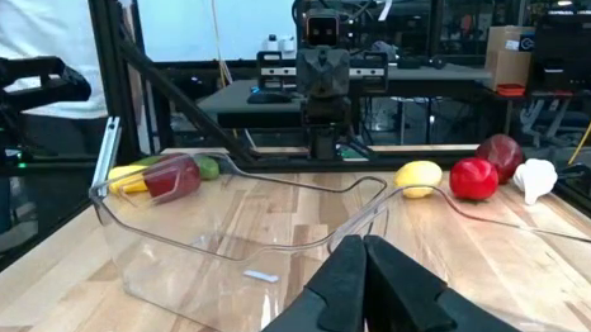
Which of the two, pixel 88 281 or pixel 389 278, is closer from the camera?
pixel 389 278

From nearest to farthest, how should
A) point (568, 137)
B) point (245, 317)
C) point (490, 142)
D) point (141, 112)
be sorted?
1. point (245, 317)
2. point (490, 142)
3. point (141, 112)
4. point (568, 137)

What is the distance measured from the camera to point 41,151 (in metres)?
0.86

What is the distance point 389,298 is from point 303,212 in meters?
0.52

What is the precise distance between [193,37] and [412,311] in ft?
10.94

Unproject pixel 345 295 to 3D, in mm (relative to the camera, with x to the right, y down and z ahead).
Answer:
(9, 22, 70)

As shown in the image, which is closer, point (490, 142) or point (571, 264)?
point (571, 264)

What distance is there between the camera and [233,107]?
1.09 m

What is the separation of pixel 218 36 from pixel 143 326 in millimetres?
3015

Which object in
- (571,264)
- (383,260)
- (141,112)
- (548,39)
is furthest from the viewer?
(548,39)

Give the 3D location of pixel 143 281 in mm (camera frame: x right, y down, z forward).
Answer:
(-157, 121, 437)

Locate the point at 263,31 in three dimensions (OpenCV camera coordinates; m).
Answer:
(-0.232, -1.001, 3.136)

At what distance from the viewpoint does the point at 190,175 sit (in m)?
0.67

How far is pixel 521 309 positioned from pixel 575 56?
7.304 ft

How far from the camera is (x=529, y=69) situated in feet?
7.03

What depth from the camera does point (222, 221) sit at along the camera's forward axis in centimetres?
57.5

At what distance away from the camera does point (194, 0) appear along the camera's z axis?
3.10 m

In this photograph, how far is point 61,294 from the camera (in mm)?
422

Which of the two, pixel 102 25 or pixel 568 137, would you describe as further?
pixel 568 137

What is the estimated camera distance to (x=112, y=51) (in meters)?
0.71

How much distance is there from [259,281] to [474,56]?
11.359 feet

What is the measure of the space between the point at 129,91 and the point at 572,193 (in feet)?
2.44

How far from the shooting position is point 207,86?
3.29m
